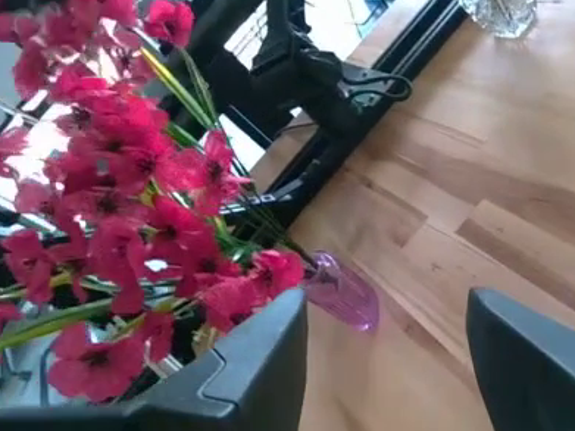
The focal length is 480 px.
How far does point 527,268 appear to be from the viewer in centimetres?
38.0

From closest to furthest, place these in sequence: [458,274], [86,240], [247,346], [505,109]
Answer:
[247,346] → [86,240] → [458,274] → [505,109]

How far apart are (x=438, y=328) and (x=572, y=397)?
14.56 inches

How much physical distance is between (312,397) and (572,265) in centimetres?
27.2

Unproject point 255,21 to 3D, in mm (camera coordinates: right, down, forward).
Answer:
(-56, -360, 908)

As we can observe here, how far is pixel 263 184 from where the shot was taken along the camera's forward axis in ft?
2.412

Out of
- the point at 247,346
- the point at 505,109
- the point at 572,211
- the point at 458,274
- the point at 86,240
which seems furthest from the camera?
the point at 505,109

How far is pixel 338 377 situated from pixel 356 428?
5.5cm

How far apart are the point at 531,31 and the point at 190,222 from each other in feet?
1.626

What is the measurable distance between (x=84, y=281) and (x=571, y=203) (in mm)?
372

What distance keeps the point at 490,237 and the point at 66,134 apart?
13.77 inches

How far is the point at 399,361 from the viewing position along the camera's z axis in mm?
420

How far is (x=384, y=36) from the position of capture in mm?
712

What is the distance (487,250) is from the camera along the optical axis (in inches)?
16.35

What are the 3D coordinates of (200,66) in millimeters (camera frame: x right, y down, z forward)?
(-155, -273, 913)

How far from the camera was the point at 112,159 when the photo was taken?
0.223m

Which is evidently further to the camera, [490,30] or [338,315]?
[490,30]

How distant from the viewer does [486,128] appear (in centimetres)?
49.5

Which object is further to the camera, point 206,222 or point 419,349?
point 419,349

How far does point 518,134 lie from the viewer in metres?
0.461

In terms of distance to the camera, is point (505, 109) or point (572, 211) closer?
point (572, 211)

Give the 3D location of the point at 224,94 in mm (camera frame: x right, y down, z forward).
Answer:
(-118, -233, 953)

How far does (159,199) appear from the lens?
0.222m
